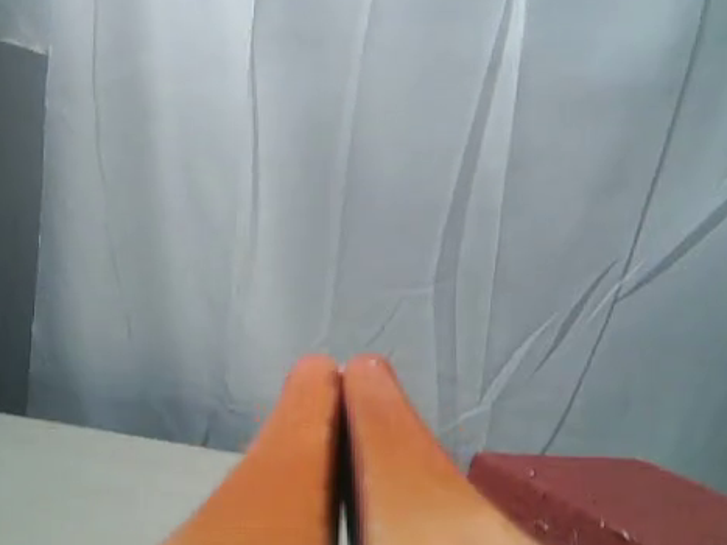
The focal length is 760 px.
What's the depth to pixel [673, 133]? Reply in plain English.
Relative to the camera, pixel [673, 133] sits at a depth of 72.4 centimetres.
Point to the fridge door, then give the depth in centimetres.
This photo doesn't show any fridge door.
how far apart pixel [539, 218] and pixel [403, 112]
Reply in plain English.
The vector from pixel [539, 218] to pixel [403, 112] has a length of 16.6 centimetres.
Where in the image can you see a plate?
This image doesn't seem to have a plate in it.
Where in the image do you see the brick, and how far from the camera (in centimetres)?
[631, 519], 41.7 centimetres
